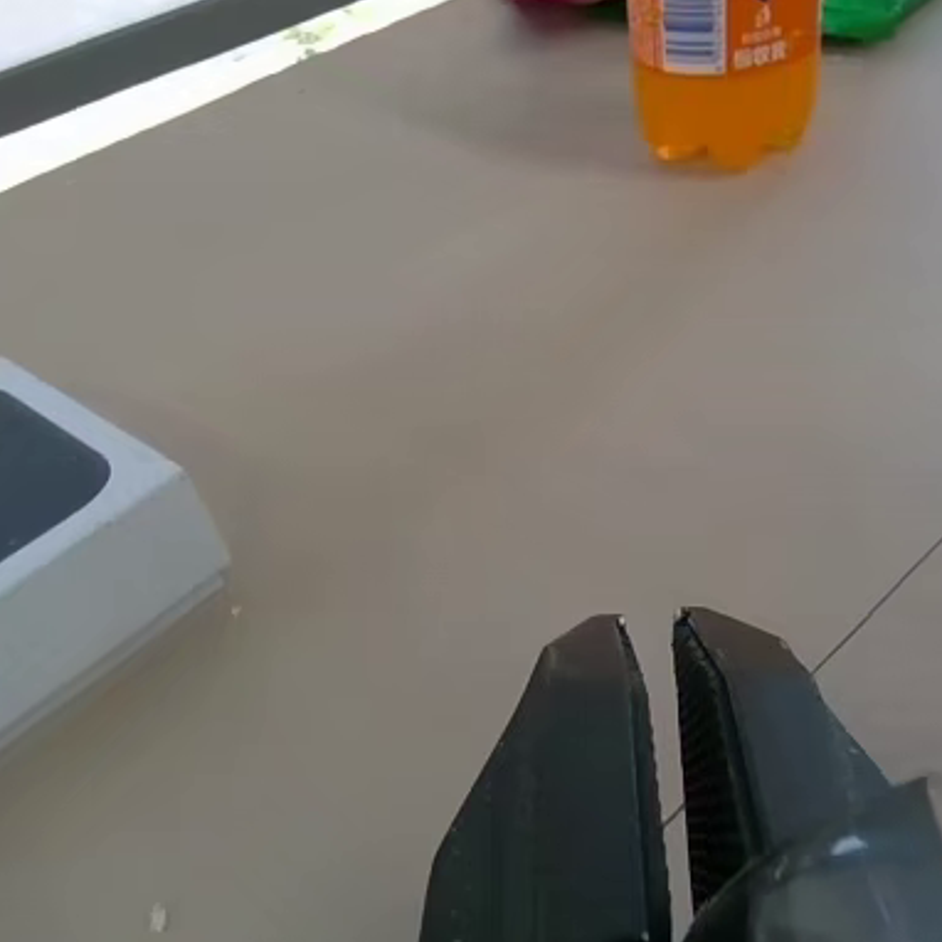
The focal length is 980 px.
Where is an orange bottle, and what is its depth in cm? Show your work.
Location: (723, 50)
Endpoints: (634, 75), (817, 75)
Size in pixels = 817 − 634 = 183 px
Physical size ≈ 5.8 cm
Depth = focal length × physical size ÷ size in pixels = 980 × 5.8 ÷ 183 = 31.1 cm
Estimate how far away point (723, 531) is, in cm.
20.3
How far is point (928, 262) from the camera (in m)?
0.26
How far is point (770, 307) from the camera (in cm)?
25.8
